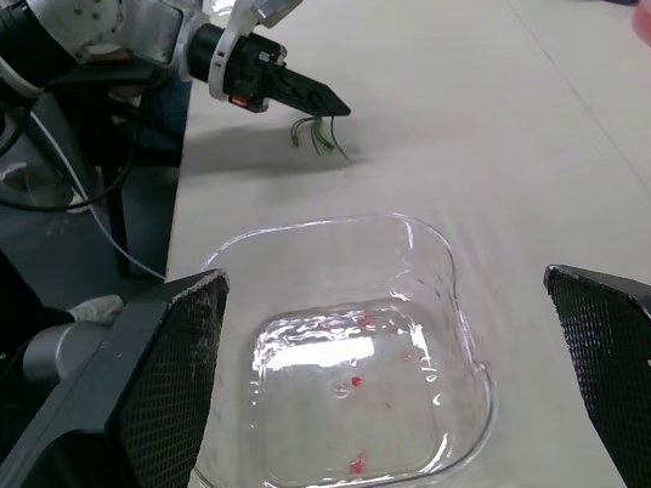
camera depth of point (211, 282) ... 9.4 centimeters
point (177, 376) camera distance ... 7.3 centimeters
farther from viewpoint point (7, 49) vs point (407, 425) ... point (7, 49)
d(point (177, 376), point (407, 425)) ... 24.4 centimeters
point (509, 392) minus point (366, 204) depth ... -11.7 centimeters
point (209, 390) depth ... 8.7 centimeters
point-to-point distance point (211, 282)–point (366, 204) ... 32.0 centimeters
